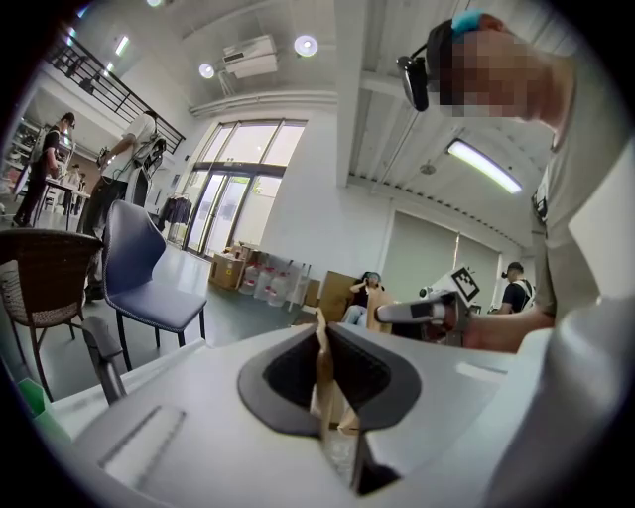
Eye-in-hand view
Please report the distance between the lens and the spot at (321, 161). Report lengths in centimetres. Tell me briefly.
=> The spot at (321, 161) sits 286.9 centimetres from the camera.
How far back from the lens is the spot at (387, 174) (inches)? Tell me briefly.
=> The spot at (387, 174) has a depth from the camera of 89.4 inches.
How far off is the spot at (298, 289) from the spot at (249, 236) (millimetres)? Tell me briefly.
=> The spot at (249, 236) and the spot at (298, 289) sit about 1667 millimetres from each other.
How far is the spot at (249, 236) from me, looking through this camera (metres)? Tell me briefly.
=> The camera sees the spot at (249, 236) at a depth of 3.103 metres.
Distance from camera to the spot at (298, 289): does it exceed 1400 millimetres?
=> Yes
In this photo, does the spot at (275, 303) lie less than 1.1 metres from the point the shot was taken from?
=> No
